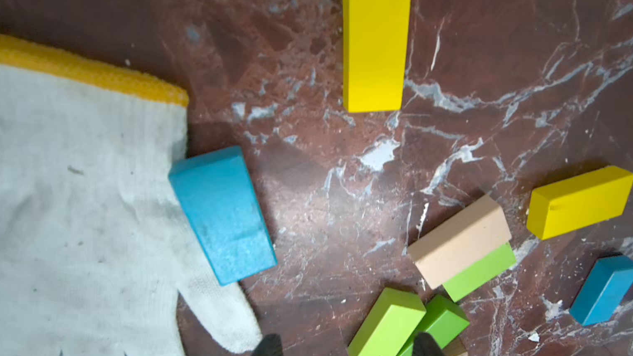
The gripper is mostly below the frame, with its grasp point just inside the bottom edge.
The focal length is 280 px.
If the hand keeps moving straight where it points, how far until the fingertips are level with the small yellow block at (583,200)? Roughly is fine. Tell me briefly.
9 centimeters in the pointing direction.
What's the planar correction from the current tool axis to the glove at (76,254)? Roughly is fine. Tell me briefly.
Correction is 13 centimeters to the left and 0 centimeters up.
How far above or below the gripper's pointing line is the blue block at (212,185) in the wrist camera image? Roughly is fine. Tell me briefly.
Shift 4 centimeters up to line up.
Give the horizontal offset in the image from the fingertips to the small yellow block at (583,200). Roughly is fine. Tell me briefly.
Approximately 15 centimeters to the right.
